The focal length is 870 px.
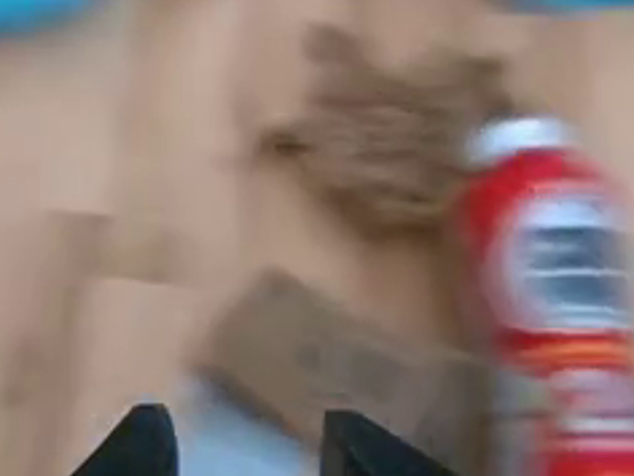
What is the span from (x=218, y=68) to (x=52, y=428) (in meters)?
0.213

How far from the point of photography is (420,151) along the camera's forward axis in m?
0.432

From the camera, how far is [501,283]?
0.362 m

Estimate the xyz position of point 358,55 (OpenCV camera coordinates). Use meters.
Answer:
(0.020, -0.096, 0.480)

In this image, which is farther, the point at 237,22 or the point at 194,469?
the point at 237,22

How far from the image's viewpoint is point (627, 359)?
34.5 cm

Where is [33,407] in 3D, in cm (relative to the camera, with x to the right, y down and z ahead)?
(-11.1, 6.6, 32.6)

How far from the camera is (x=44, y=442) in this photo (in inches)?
12.57

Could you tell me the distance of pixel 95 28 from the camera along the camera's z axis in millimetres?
448

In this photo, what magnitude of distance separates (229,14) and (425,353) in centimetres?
22.3

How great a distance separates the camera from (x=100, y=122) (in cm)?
41.5

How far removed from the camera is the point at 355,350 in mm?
361

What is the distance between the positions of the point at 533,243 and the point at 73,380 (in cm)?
19.1

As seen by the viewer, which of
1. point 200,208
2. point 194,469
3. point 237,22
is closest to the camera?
point 194,469

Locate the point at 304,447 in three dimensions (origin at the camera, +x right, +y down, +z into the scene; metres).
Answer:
(-0.005, 0.083, 0.344)

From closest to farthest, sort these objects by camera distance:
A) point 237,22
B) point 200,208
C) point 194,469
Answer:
point 194,469
point 200,208
point 237,22

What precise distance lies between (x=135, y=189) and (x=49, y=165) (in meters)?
0.041

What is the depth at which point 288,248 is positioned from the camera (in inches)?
15.84

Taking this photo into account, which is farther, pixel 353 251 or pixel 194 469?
pixel 353 251

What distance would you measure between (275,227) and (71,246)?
0.094 meters

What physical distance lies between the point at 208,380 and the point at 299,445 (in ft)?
0.147

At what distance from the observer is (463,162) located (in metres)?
0.433
